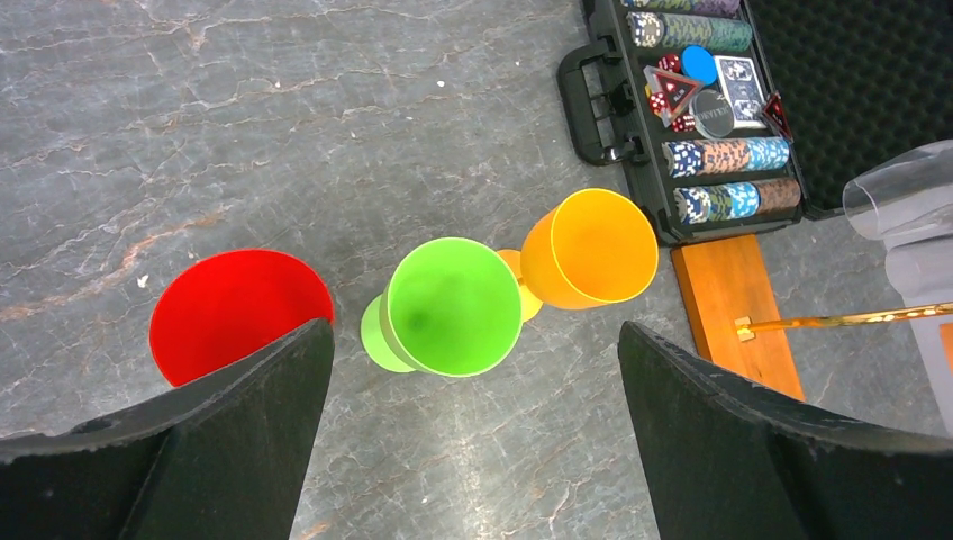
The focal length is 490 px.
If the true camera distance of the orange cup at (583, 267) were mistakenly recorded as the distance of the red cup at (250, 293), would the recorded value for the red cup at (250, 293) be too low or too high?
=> Too high.
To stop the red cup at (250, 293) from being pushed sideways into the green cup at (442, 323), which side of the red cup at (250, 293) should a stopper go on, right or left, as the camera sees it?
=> Right.
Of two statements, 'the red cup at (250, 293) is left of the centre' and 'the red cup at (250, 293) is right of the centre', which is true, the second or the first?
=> The first.
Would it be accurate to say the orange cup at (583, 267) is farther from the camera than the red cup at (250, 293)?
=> Yes.
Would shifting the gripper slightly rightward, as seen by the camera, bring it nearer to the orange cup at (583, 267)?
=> Yes.
